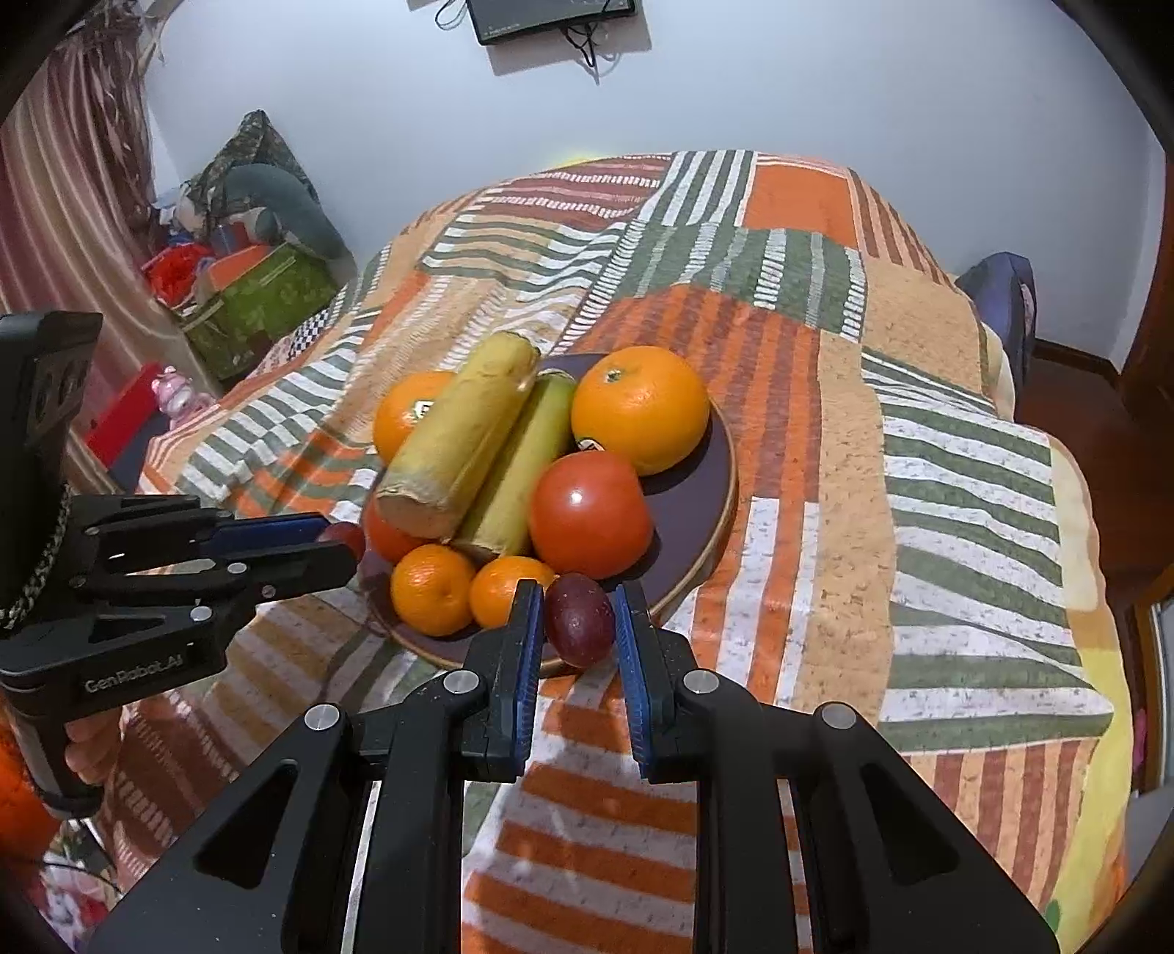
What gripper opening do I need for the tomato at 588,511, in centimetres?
4.5
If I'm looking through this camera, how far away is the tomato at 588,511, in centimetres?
15.9
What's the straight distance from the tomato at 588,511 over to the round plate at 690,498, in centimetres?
5.0
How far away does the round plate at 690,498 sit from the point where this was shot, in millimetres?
185
